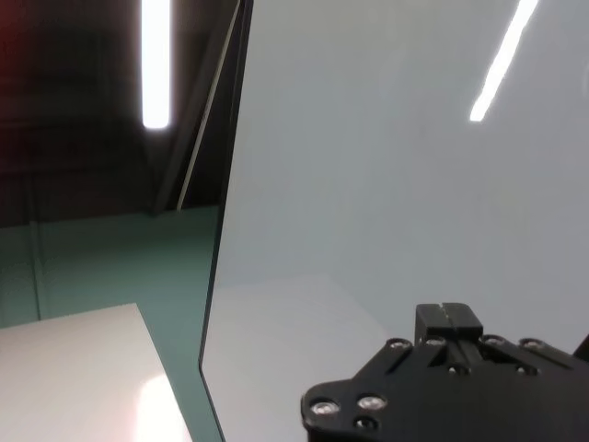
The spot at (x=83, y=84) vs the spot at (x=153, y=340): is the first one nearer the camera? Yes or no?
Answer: no
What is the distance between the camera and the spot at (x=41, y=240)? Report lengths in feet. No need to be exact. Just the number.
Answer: 7
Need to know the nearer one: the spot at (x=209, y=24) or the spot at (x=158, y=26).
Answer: spot at (x=158, y=26)
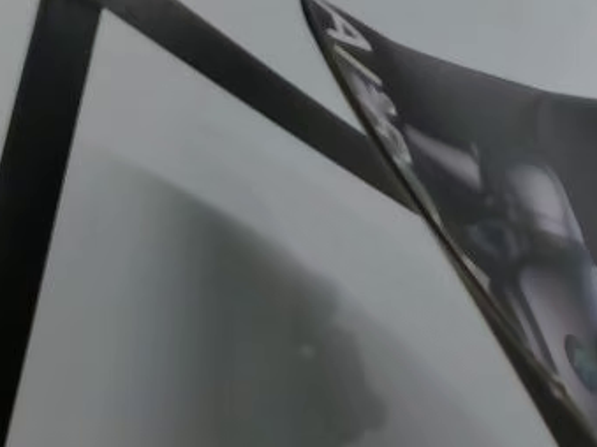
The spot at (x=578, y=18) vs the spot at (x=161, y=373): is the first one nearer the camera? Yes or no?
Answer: no
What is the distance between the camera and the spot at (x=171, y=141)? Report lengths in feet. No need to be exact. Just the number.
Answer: 1
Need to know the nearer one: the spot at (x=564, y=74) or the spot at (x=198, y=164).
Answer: spot at (x=198, y=164)
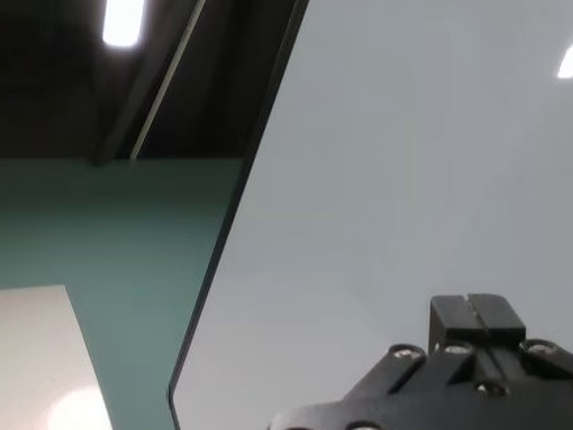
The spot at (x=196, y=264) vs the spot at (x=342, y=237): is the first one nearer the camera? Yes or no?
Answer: no
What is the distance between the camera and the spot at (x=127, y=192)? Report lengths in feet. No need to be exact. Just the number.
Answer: 8
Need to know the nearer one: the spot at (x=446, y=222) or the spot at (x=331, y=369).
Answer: spot at (x=446, y=222)
